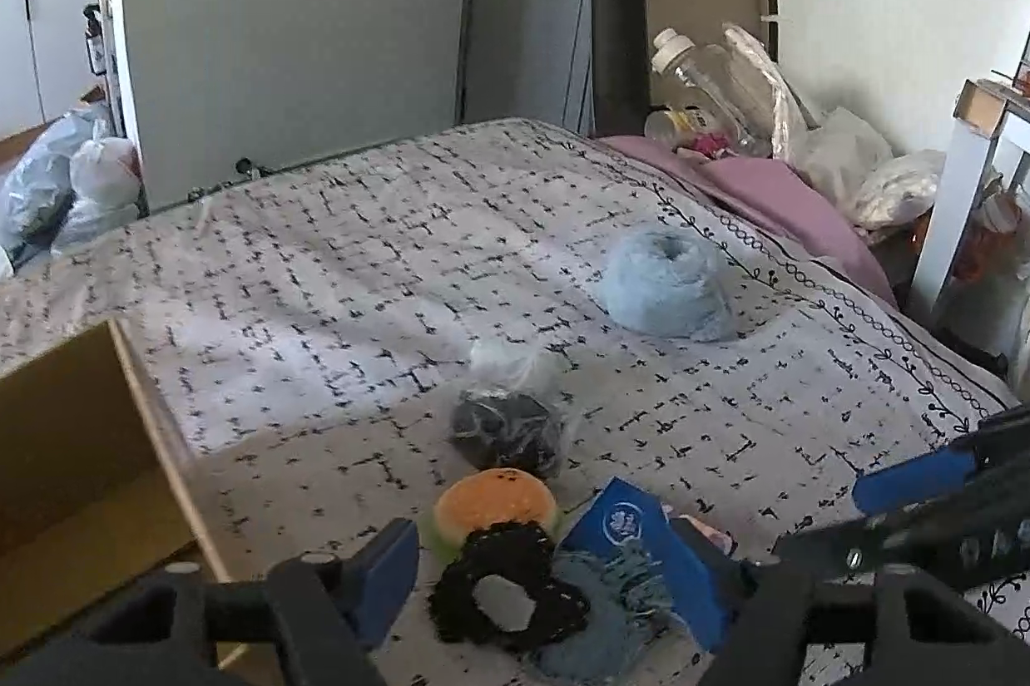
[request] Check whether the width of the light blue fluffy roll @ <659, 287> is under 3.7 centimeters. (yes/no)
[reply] No
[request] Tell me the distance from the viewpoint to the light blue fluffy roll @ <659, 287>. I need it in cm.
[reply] 42
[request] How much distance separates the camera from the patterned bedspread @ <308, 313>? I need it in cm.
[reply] 43
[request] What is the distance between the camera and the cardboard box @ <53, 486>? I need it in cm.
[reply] 25
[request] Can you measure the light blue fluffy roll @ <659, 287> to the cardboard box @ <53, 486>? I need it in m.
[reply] 0.40
